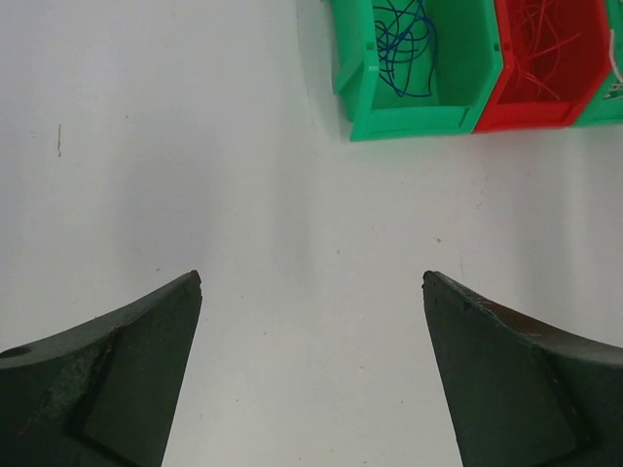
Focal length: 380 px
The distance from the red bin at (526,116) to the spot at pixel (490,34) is 9 cm.
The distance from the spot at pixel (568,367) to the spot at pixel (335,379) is 29 cm.
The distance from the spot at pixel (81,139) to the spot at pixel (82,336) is 26 cm.
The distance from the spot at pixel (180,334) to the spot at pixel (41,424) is 6 cm.
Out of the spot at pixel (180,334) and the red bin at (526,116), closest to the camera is the spot at pixel (180,334).
